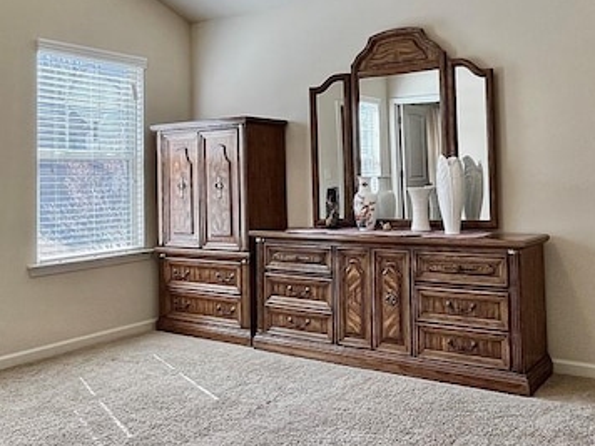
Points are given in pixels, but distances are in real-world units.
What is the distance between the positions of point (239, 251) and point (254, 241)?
13 centimetres

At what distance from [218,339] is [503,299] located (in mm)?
2061

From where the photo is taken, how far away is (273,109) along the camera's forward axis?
4527mm

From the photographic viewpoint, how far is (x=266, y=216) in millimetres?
4326

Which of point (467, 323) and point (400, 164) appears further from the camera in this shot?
point (400, 164)

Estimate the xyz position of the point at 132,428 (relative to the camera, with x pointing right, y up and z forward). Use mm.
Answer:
(-748, -937, 2749)

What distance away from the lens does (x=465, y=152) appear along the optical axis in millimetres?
3670

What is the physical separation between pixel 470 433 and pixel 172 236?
2.70m

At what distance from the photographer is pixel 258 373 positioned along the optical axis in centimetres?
354

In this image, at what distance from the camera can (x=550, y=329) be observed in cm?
346

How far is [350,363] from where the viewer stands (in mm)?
3658

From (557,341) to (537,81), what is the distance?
150 cm

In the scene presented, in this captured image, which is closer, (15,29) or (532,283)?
(532,283)

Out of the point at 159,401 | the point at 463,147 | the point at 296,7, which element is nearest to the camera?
the point at 159,401

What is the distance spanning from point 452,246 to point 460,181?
465 millimetres

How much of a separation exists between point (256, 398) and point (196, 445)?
61 cm

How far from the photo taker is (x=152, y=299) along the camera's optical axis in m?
4.72

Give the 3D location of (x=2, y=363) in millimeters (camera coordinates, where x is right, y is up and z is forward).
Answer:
(-1815, -866, 3738)

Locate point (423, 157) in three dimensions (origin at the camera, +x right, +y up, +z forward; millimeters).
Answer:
(799, 410, 3803)

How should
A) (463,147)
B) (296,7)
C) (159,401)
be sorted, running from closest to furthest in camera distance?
(159,401), (463,147), (296,7)

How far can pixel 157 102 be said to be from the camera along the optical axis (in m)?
4.75

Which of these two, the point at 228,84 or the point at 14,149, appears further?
the point at 228,84

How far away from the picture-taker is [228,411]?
2932 millimetres
